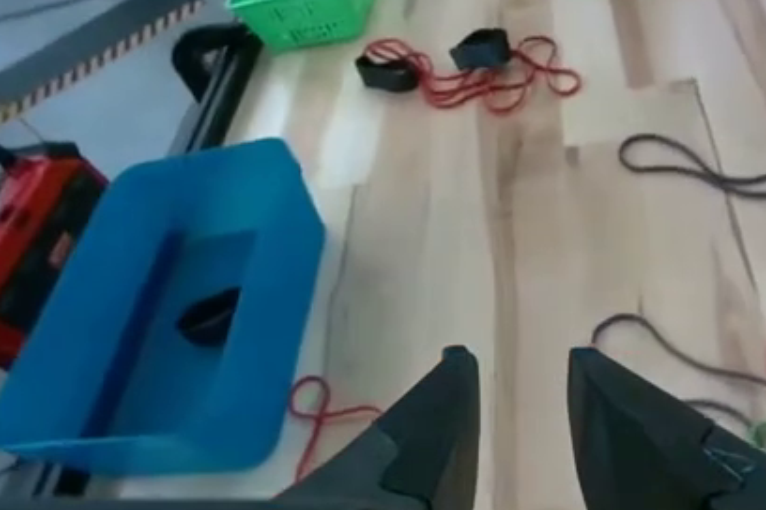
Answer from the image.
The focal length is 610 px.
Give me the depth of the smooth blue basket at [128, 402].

It's 35.3 centimeters away.

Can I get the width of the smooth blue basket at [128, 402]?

About 13.8 centimeters.

